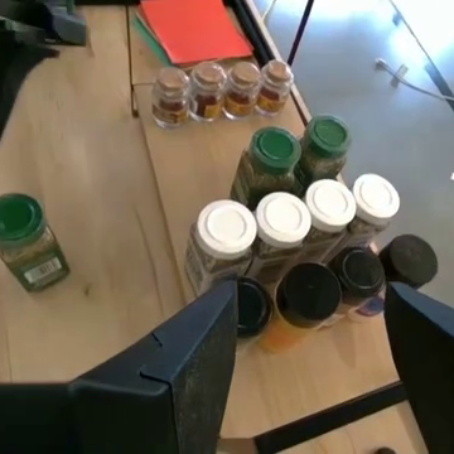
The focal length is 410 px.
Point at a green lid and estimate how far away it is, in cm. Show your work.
Pixel: (274, 144)
Edge pixels: (250, 150), (299, 150)
Span in pixels = 299 - 250 = 49 px
True span ≈ 4.3 cm
Depth = focal length · true span / span in pixels = 410 · 4.3 / 49 = 36.0 cm
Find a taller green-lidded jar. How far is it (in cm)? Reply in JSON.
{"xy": [13, 226], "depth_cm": 30.7}
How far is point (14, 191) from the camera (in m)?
0.43
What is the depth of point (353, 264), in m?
0.32
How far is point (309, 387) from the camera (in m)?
0.37
